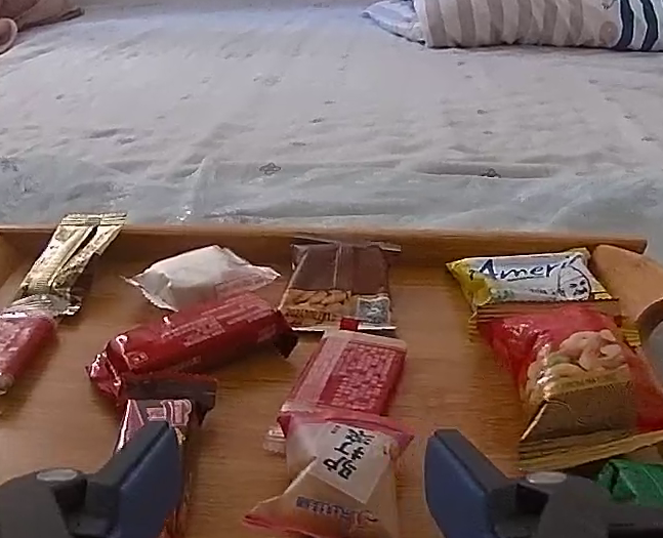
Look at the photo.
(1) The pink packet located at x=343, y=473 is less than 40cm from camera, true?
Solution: yep
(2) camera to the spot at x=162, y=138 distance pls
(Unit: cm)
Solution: 62.5cm
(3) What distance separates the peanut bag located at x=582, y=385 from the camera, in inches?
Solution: 9.4in
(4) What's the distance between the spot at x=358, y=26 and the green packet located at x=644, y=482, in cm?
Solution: 113.0cm
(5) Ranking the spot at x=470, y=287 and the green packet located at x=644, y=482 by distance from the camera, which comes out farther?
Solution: the spot at x=470, y=287
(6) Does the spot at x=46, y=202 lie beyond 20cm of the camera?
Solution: yep
